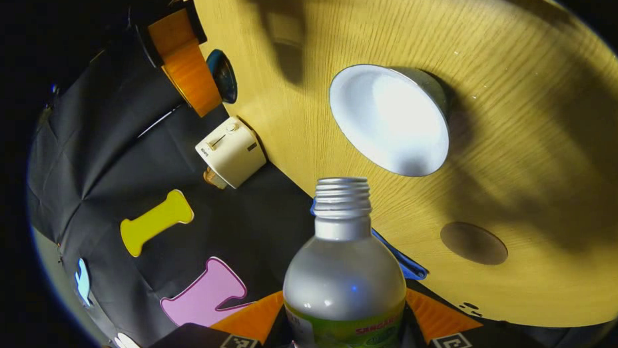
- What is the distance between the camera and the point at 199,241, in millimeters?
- Roughly 547mm from the viewpoint.
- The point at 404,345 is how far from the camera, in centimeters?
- Maybe 6.0cm.
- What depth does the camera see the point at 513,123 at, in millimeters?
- Maybe 78mm.
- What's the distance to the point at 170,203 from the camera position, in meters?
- Around 0.625m.
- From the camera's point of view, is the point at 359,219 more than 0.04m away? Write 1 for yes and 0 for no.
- 1
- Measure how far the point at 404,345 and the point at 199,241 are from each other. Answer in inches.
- Around 24.7in.
